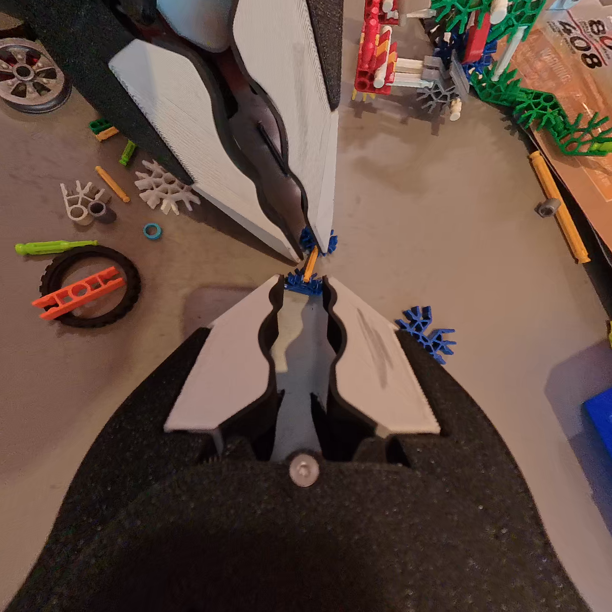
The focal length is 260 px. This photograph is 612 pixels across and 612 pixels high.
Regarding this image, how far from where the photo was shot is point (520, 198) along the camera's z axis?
0.184m

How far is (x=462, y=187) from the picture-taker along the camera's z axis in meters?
0.180

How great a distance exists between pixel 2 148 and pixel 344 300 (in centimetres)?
21.1

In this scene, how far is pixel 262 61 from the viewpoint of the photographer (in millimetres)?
86

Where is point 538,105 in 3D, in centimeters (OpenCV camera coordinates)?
(16.4, -14.1, 18.1)

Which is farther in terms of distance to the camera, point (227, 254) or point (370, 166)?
point (370, 166)

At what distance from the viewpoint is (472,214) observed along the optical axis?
0.177m

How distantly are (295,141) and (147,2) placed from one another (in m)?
0.057

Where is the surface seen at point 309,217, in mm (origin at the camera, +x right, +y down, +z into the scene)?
(2, -42, 122)

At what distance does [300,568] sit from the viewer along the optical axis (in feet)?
0.130

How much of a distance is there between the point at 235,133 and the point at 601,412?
28.0 cm

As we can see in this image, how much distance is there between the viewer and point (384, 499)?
0.155 ft

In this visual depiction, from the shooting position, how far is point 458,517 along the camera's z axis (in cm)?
4.5

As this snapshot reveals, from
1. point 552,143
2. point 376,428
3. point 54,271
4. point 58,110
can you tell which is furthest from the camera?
point 552,143

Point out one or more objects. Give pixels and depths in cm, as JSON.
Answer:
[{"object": "orange rod", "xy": [311, 263], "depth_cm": 14.7}]

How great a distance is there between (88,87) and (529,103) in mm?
258

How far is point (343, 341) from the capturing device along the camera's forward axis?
0.094 m

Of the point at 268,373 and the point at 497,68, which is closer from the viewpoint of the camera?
the point at 268,373
